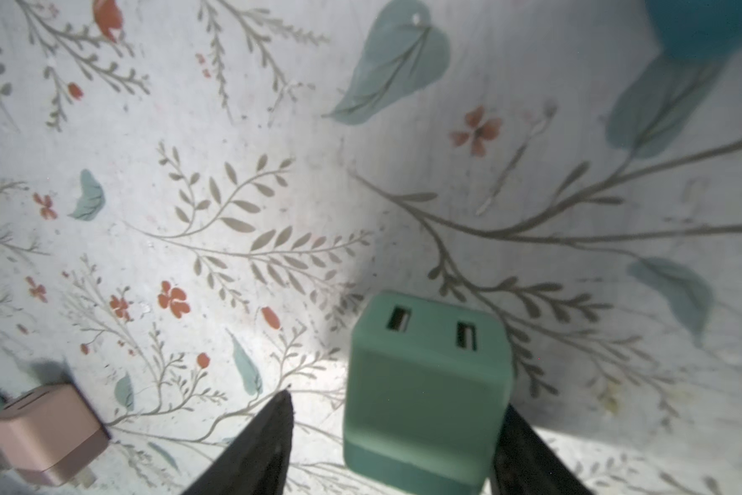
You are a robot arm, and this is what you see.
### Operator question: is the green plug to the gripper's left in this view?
No

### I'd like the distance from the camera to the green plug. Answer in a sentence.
The depth is 0.068 m.

